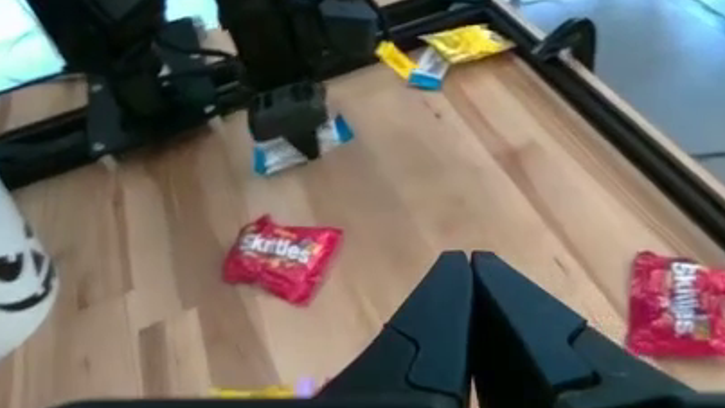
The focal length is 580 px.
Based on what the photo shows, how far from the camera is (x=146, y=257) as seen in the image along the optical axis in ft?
1.63

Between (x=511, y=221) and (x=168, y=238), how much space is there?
284 millimetres

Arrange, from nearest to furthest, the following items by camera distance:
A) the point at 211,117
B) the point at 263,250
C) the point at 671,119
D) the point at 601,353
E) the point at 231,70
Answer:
1. the point at 601,353
2. the point at 263,250
3. the point at 211,117
4. the point at 231,70
5. the point at 671,119

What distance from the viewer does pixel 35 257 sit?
0.46 meters

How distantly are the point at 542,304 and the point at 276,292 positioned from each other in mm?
377

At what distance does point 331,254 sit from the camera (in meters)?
0.46

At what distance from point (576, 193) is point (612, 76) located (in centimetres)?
159.2

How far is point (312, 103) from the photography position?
0.41 m

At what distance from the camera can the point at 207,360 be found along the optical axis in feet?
1.38

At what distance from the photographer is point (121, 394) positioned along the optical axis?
16.37 inches

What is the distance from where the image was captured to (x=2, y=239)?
0.42 m

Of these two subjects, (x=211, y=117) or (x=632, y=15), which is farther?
(x=632, y=15)

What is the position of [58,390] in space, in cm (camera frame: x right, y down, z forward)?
(-20.7, 12.8, 42.7)

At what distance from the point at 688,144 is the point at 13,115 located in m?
1.60

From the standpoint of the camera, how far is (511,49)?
0.59 metres

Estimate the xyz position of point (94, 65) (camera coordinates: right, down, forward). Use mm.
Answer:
(-233, -122, 527)

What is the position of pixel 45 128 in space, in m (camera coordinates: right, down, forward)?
(-0.317, -0.077, 0.616)

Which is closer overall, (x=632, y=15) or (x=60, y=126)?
(x=60, y=126)

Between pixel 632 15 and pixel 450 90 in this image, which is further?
pixel 632 15

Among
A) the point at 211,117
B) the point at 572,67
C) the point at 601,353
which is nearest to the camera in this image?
the point at 601,353

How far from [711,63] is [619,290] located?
1.79 metres

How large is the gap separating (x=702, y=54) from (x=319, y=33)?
1.86 m

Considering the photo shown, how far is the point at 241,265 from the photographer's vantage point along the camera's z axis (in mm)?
458
